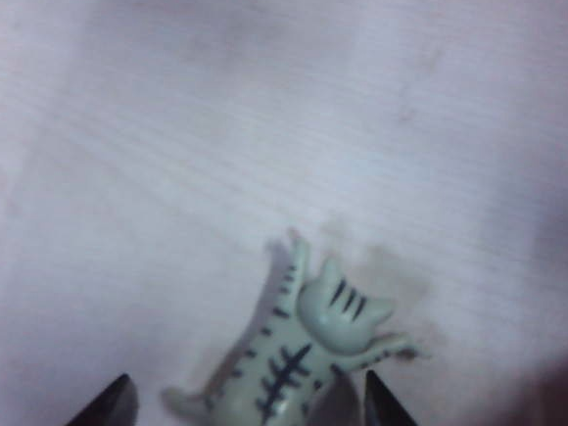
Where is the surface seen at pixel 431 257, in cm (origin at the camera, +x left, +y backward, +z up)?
(-3.6, -10.9, -1.1)

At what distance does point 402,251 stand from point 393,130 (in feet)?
0.11

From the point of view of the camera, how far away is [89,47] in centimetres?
14.0

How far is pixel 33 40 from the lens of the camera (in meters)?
0.14

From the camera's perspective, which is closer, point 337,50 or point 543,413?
point 543,413

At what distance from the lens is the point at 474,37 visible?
0.392 feet

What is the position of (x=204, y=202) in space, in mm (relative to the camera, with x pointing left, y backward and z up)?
(22, -122, 3)

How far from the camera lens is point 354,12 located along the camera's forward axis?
0.13 metres

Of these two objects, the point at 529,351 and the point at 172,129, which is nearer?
the point at 529,351

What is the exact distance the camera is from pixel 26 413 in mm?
117

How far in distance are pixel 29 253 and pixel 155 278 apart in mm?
38

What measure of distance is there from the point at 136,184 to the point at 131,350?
0.04 meters

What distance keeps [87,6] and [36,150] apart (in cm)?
4.9

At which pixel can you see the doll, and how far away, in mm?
[294, 358], 95 mm

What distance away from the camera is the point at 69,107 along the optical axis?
0.14 metres

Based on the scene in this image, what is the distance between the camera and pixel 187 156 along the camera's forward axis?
0.13 meters

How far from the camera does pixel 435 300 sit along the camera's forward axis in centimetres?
10.7
